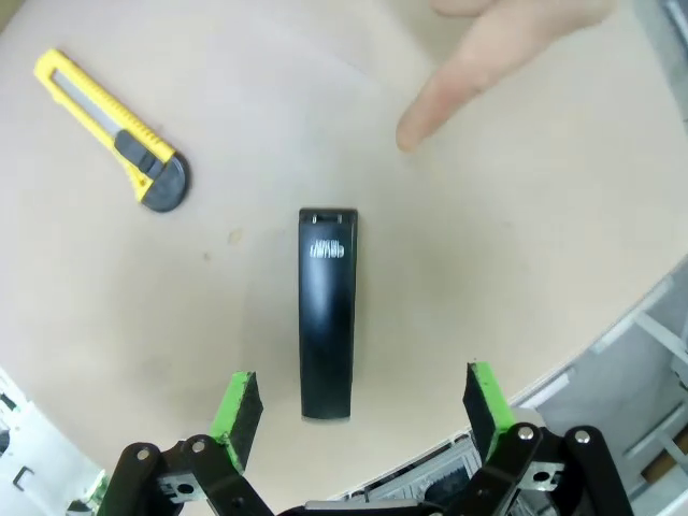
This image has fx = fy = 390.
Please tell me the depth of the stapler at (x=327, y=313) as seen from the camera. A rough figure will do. Approximately 195 mm.
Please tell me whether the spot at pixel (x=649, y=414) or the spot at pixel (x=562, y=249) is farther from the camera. The spot at pixel (x=649, y=414).
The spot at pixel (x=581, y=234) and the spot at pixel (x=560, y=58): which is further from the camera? The spot at pixel (x=581, y=234).
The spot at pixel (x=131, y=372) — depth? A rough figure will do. Approximately 257 mm.
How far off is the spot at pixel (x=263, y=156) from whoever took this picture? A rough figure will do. Approximately 208 mm.
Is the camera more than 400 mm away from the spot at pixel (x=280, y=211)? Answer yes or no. No.
